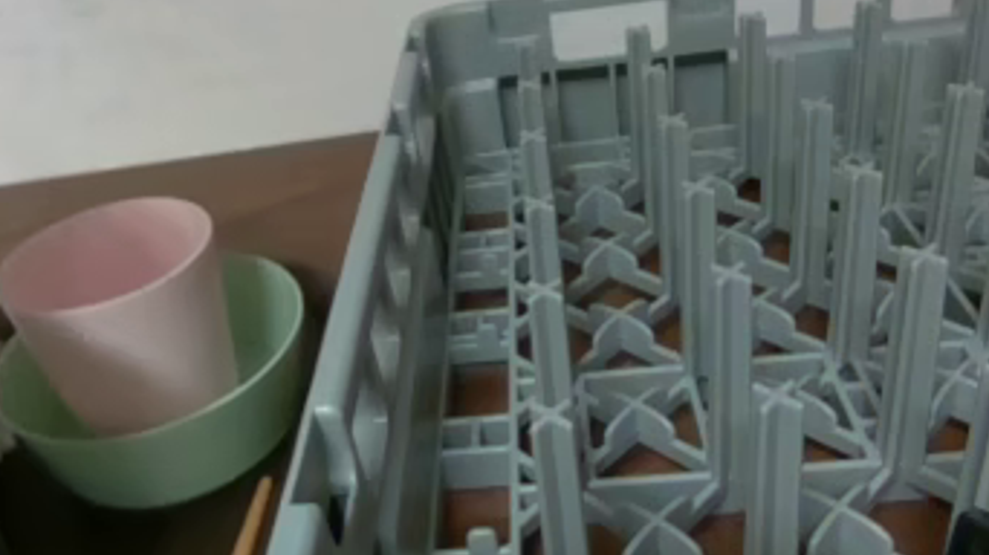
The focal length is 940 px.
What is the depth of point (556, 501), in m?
0.24
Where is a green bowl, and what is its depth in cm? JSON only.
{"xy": [154, 466], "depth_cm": 31.6}
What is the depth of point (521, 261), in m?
0.43
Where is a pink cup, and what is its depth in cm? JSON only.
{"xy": [102, 250], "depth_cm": 35.1}
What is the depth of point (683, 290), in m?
0.36
